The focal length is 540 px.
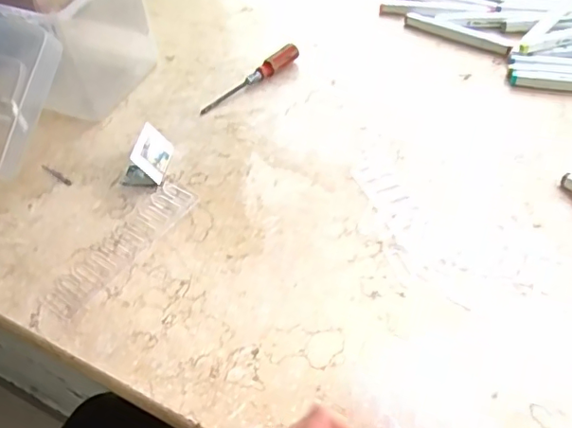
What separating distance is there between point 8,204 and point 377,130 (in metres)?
0.41

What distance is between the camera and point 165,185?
57.3cm

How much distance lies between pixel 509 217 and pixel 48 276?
1.462 ft

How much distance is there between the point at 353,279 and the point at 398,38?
15.44 inches

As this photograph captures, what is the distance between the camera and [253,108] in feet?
2.14

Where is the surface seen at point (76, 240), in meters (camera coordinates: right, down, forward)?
(-0.208, 0.027, 0.531)

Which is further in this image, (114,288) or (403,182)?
(403,182)

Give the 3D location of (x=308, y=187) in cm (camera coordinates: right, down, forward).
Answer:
(2.3, -2.8, 56.4)

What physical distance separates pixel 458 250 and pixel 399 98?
23.4 cm

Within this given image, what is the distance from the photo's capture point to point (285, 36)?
75.2cm

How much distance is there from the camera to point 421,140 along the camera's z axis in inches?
23.80

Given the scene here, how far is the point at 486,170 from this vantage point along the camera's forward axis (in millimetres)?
566

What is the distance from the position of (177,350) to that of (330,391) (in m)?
0.13

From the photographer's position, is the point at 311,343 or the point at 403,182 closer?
the point at 311,343

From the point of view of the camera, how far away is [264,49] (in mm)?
739

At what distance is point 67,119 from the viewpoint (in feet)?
2.12

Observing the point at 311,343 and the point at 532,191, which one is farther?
the point at 532,191

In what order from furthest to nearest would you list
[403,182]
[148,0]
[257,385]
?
[148,0]
[403,182]
[257,385]

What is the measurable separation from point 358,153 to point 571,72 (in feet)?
0.94

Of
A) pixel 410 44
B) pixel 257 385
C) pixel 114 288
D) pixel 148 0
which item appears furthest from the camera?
pixel 148 0

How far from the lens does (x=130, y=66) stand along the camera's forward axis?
697 millimetres

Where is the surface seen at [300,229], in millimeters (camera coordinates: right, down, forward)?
(14, 15, 528)

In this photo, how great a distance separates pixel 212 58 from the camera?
73.1 cm
